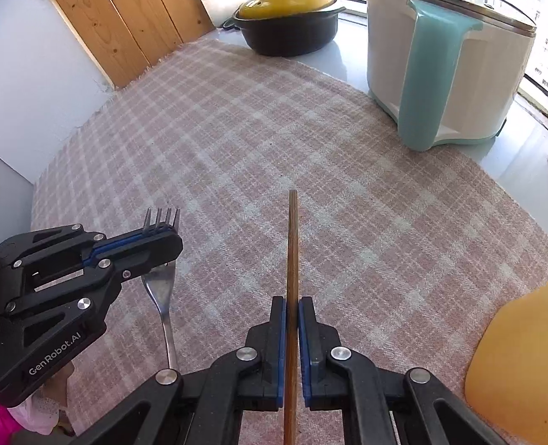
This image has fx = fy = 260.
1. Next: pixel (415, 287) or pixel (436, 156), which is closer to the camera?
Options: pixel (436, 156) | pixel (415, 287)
pixel (415, 287)
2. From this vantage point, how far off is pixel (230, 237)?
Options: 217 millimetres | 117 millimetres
217 millimetres
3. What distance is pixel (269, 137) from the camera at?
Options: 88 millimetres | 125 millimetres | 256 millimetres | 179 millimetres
256 millimetres
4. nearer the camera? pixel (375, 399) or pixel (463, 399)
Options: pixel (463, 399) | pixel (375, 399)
pixel (375, 399)
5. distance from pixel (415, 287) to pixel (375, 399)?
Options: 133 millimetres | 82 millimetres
133 millimetres
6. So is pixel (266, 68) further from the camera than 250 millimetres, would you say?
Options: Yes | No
Yes
